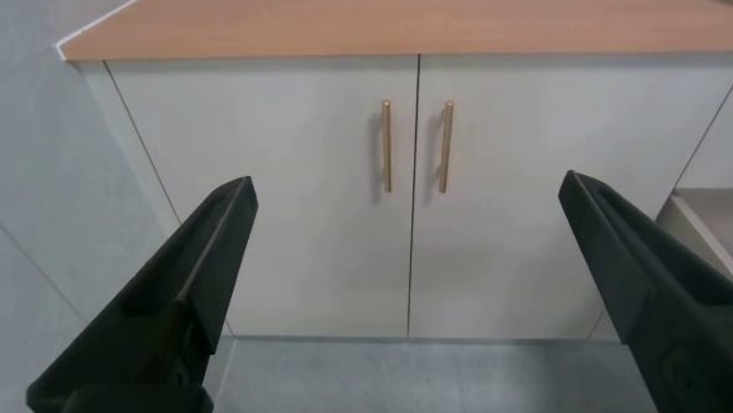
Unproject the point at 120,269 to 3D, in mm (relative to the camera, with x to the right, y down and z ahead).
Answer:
(-367, 94, 626)

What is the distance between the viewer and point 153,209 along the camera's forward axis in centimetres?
69.9

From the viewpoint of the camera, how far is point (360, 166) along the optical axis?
2.014 ft

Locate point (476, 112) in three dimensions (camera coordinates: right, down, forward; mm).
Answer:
(146, -125, 541)

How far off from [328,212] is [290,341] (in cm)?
51.1

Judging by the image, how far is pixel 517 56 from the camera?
0.485 m

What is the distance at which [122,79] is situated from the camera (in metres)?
0.545

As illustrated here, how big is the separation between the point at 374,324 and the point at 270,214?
1.223 feet

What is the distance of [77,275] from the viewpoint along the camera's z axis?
0.548 metres

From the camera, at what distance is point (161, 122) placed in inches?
22.99

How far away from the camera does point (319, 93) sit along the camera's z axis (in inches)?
21.15

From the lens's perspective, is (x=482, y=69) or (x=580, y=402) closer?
(x=482, y=69)

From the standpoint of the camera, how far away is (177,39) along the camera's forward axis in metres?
0.509

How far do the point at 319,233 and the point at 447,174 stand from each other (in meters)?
0.253

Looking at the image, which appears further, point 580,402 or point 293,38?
point 580,402

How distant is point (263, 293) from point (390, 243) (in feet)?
0.967

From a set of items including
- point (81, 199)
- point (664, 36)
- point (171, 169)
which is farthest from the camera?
point (171, 169)
